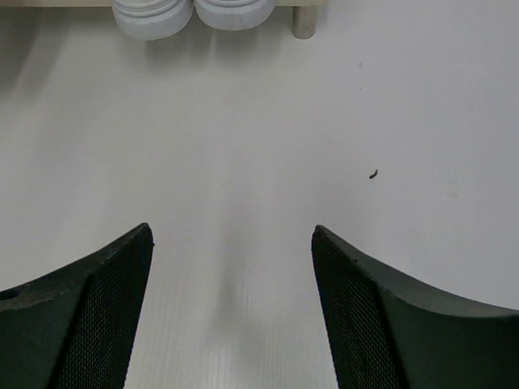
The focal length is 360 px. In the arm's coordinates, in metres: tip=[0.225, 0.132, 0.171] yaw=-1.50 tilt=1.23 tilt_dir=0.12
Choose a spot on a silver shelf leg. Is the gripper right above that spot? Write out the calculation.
Silver shelf leg: pixel (304, 13)
Spot straight below the gripper: (257, 278)
Gap right in the picture ≈ 0.052 m
Gap up in the picture ≈ 0.247 m
Picture right, in the arm's axes = (cos(yaw), sin(yaw)) = (cos(-1.50), sin(-1.50)) = (0.071, -0.997)
Picture up, in the arm's axes = (-sin(yaw), cos(yaw)) = (0.997, 0.071)
Move = gap right × picture right + gap up × picture up = 0.052 × (0.071, -0.997) + 0.247 × (0.997, 0.071) = (0.250, -0.034) m
Target = tip + move = (0.225, 0.132) + (0.250, -0.034) = (0.475, 0.098) m
Length of the move = √(0.250² + (-0.034)²) = 0.252 m
Lined up (within 0.02 m)? 0.252 ≥ 0.02, so no
